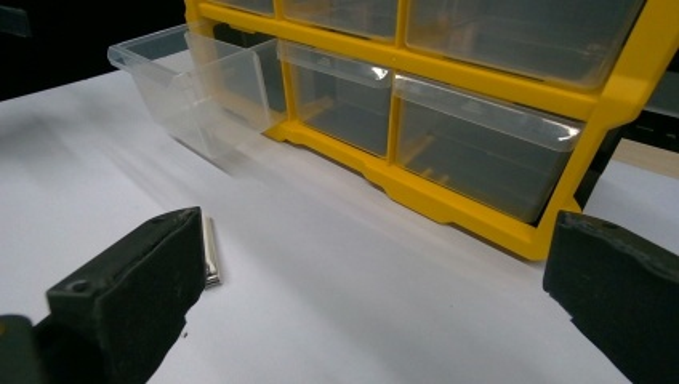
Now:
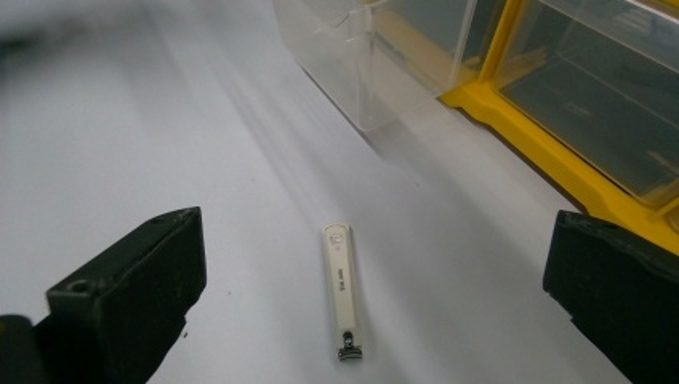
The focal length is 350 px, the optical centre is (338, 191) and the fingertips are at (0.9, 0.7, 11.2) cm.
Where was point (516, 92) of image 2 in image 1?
[314, 121]
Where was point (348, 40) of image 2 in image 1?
[194, 103]
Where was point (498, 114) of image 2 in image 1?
[306, 135]
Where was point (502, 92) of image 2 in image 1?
[305, 123]
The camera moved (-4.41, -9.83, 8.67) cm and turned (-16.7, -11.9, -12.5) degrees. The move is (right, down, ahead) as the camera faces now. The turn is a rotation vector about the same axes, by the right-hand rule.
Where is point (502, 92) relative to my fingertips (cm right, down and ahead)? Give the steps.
Match in image 1: (305, 123)
Lens distortion: small
Without the rotation = (305, 123) rotated by (16.7, 11.9, 12.5) degrees = (408, 9)
Shift in x = 408 − 502 = -94 px
Pixels from centre = 408 − 338 = 70 px
Depth = (focal length × move right − pixels from centre × move ahead) ÷ shift = (350 × (-4.41) − 70 × 8.67) ÷ (-94) = (-1543.5 − 606.9) ÷ (-94) = -2150.4 ÷ (-94) = 22.9 cm
Right of the camera = (x − centre x) × depth ÷ focal length = (502 − 338) × 22.9 ÷ 350 = 10.7 cm
Down from the camera = (y − centre y) × depth ÷ focal length = (92 − 191) × 22.9 ÷ 350 = -6.5 cm
From the fingertips = (right, down, depth) − fingertips = (10.7, -6.5, 22.9) − (0.9, 0.7, 11.2) = (9.8, -7.2, 11.7) cm
Between the fingers? no
